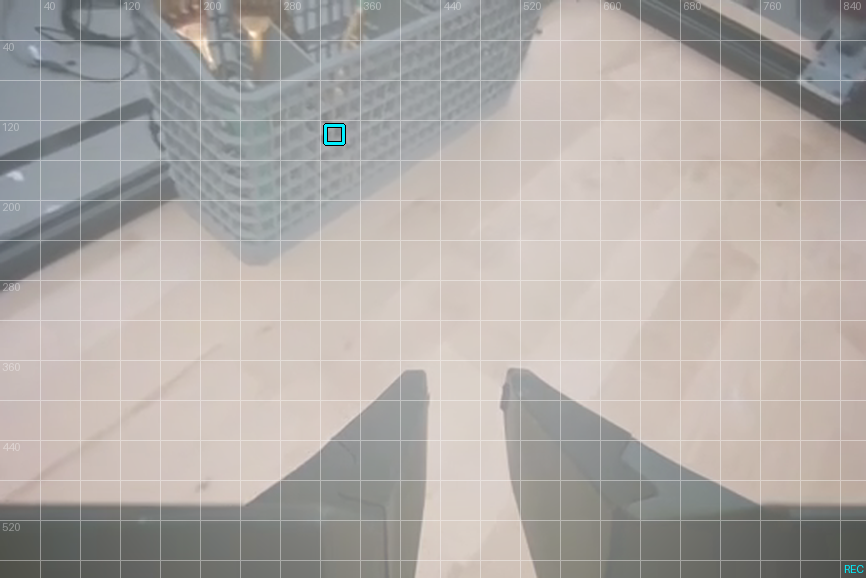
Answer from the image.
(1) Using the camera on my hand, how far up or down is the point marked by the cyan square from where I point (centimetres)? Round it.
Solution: up: 4
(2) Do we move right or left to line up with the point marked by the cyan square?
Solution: left
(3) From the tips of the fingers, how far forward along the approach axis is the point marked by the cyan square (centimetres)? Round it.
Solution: 25
